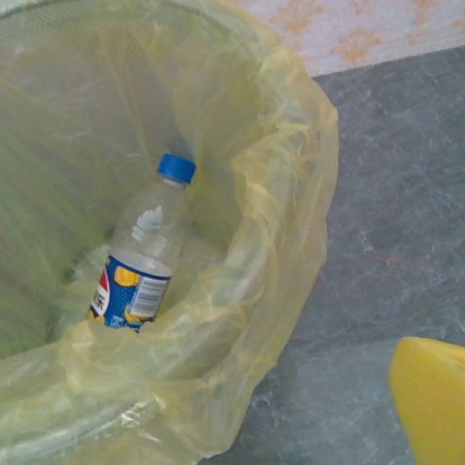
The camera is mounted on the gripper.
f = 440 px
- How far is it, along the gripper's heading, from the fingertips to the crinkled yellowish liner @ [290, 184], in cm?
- Estimated 8 cm.
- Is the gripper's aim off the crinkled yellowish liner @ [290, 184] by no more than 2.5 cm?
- no
